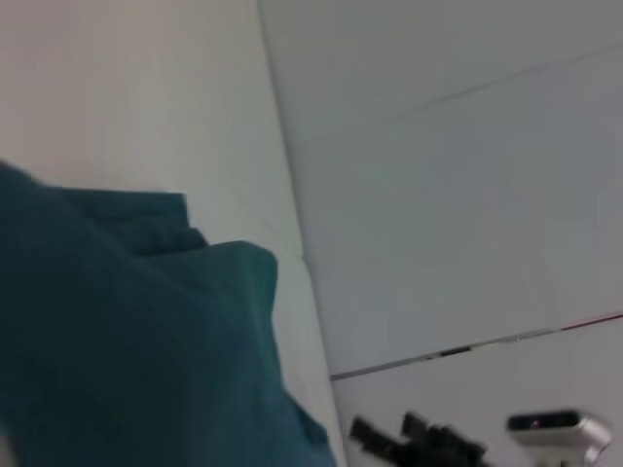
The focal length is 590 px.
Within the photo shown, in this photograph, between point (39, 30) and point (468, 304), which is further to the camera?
point (468, 304)

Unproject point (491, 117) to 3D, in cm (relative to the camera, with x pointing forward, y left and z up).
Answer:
(83.9, -26.2, 16.9)

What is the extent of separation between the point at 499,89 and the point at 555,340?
0.352m

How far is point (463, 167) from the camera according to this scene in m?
0.837

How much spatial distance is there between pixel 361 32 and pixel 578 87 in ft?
1.111

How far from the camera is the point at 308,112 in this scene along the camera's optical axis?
3.144 ft

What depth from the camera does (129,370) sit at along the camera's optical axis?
244 millimetres

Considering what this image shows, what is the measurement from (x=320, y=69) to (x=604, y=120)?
1.402 feet

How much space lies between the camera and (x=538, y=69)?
828 mm

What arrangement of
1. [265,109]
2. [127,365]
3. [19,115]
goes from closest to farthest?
[127,365], [19,115], [265,109]

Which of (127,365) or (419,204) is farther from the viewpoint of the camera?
(419,204)

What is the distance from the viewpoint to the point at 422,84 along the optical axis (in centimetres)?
89.1

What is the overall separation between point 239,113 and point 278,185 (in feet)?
0.447

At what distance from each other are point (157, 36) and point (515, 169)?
507 mm

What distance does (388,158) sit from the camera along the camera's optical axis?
88.5 centimetres

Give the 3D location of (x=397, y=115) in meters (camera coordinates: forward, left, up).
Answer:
(0.895, -0.140, 0.184)

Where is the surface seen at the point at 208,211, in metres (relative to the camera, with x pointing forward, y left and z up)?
(0.537, 0.087, 0.023)

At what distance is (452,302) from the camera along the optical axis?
2.627ft

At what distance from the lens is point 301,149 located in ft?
3.107

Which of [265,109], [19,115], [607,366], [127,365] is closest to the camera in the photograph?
[127,365]

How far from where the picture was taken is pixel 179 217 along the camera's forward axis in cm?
44.8

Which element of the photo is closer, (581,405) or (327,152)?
(581,405)

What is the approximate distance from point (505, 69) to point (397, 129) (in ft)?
0.557
